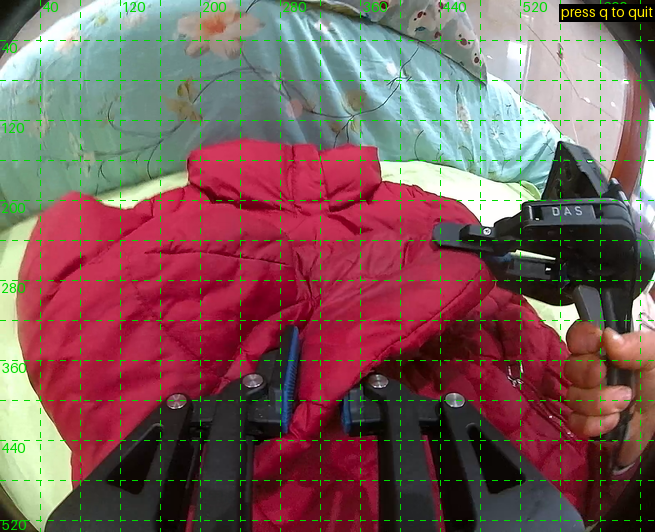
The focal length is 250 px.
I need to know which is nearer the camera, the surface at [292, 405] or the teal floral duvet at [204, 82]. surface at [292, 405]
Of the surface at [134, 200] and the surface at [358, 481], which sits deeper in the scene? surface at [134, 200]
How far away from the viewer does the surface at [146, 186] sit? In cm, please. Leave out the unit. 31.1
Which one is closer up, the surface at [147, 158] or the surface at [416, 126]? surface at [147, 158]
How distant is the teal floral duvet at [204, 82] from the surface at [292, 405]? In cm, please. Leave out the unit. 37.6
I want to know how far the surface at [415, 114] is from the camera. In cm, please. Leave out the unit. 40.1
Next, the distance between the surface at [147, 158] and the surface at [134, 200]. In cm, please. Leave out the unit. 6.8
